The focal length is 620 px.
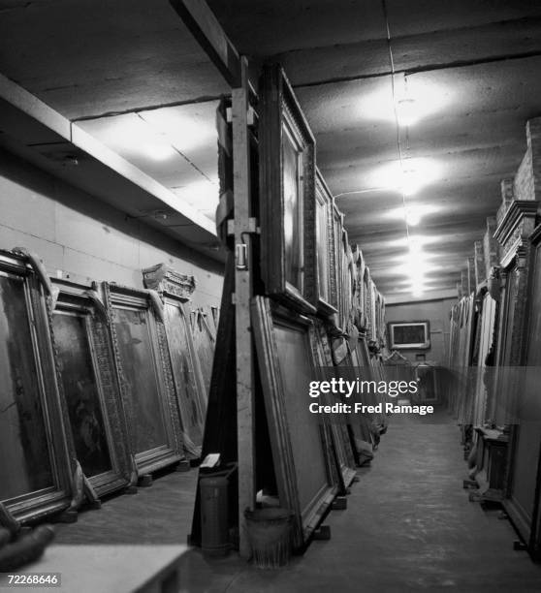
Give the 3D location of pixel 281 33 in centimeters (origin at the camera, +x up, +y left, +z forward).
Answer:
(195, -8, 459)

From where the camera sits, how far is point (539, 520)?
3254 mm

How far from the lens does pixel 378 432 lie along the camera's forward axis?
9.23 m

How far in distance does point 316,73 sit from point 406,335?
19705 millimetres

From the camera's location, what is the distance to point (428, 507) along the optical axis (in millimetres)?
4707

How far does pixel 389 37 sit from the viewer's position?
15.6 feet

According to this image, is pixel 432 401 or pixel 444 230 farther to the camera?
pixel 432 401

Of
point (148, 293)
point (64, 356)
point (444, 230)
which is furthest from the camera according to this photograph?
point (444, 230)

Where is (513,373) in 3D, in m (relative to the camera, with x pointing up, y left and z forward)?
(-0.61, -1.93, 4.93)

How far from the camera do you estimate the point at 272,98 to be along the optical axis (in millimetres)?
3910

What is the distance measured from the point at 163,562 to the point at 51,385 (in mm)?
1958

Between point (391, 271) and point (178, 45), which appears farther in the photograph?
point (391, 271)

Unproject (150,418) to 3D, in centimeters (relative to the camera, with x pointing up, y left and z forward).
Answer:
(-128, 126, 652)

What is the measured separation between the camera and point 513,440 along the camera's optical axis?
4.48 m

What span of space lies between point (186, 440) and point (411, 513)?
10.1 ft

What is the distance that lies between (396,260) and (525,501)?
1161 centimetres

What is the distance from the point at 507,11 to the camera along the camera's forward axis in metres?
4.49

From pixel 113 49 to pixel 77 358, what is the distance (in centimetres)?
265

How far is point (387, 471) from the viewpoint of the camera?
640 cm

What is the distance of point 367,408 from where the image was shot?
28.5 ft

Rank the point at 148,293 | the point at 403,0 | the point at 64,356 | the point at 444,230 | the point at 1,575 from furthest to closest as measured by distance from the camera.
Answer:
the point at 444,230 > the point at 148,293 > the point at 64,356 > the point at 403,0 > the point at 1,575

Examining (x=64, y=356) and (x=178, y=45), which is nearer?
(x=178, y=45)

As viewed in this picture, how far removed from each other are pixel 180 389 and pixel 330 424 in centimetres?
254
